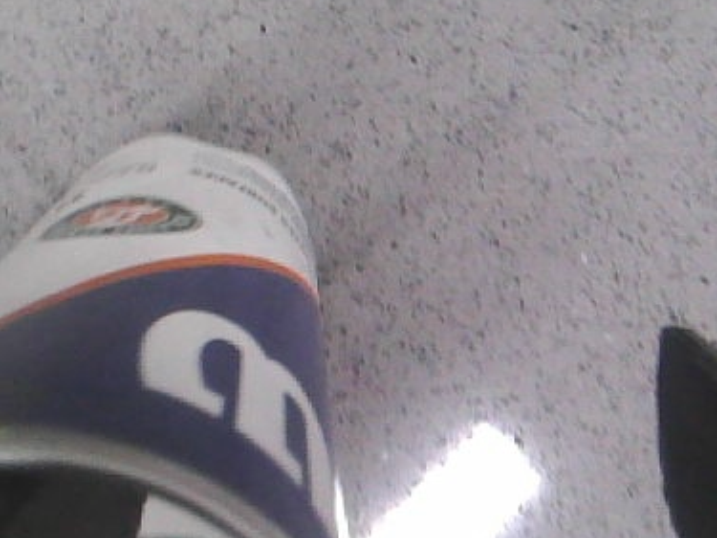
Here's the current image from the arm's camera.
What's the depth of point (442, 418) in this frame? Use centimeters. The distance between the lens and point (442, 418) is 30.8 centimeters.
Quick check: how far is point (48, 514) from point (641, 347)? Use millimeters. Point (641, 347) lies at a distance from point (48, 514) of about 257 millimeters.
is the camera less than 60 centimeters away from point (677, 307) Yes.
